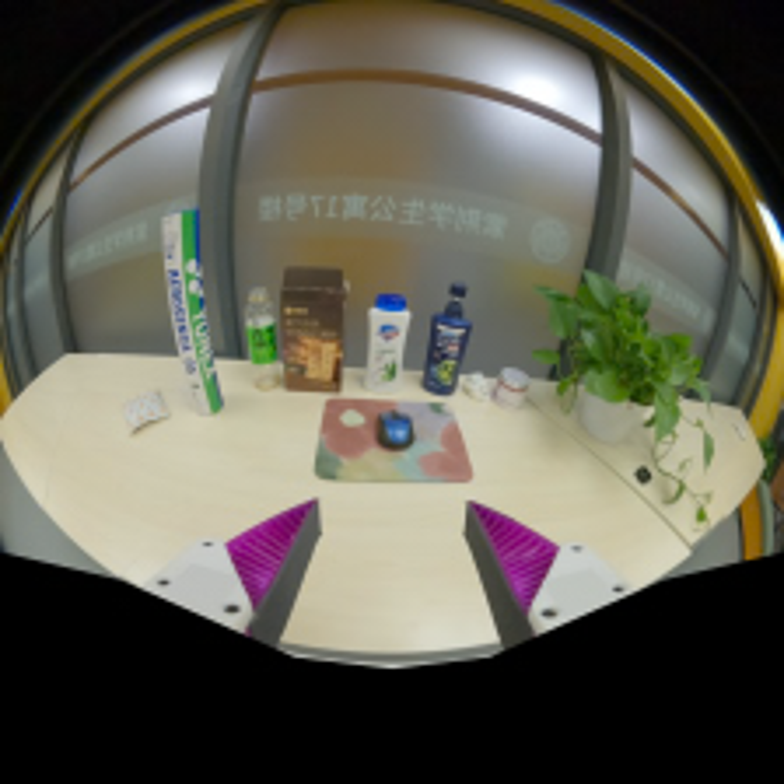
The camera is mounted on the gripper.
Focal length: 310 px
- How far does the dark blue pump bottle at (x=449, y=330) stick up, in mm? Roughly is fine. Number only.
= 188
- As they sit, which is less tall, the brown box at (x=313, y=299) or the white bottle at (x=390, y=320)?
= white bottle
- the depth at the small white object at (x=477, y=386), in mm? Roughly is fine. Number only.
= 660
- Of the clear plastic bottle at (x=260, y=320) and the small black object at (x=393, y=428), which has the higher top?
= clear plastic bottle
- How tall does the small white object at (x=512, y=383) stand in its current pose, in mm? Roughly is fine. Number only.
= 71
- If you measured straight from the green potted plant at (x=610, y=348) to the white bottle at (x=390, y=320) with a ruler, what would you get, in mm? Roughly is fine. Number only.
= 436
